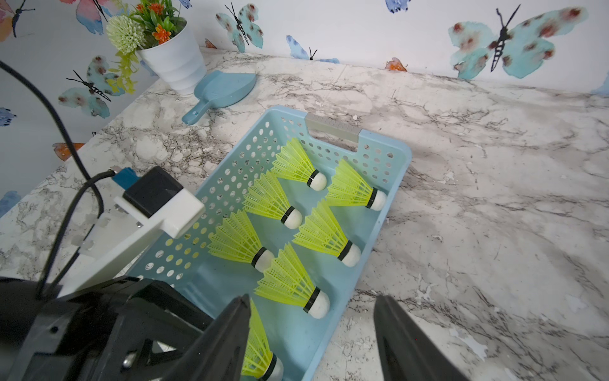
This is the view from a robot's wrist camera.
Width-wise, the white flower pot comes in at 4.3 in.
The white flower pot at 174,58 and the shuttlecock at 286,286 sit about 19.7 in from each other.
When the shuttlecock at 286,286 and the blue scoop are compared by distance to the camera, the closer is the shuttlecock.
